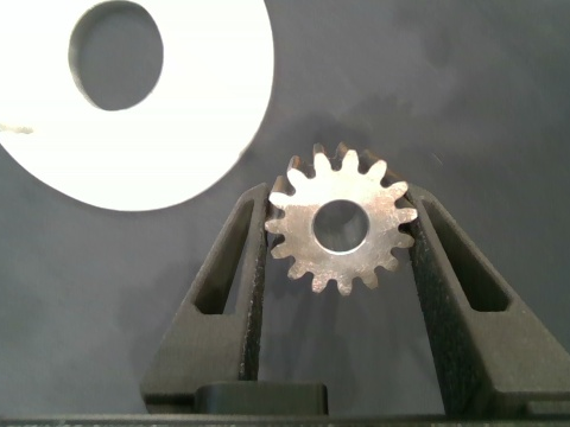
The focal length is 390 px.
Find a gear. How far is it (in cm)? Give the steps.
Location: (310, 189)
Edge pixels: (270, 193), (399, 247)
Span in the image = sqrt((399 - 270)**2 + (247 - 193)**2) = 140 px
True span ~ 3.8 cm
Depth = focal length * true span / span in the image = 390 * 3.8 / 140 = 10.6 cm
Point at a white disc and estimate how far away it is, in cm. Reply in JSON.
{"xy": [131, 159], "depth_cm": 17.5}
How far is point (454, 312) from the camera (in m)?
0.079
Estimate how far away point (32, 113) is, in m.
0.173
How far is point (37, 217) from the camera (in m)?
0.192
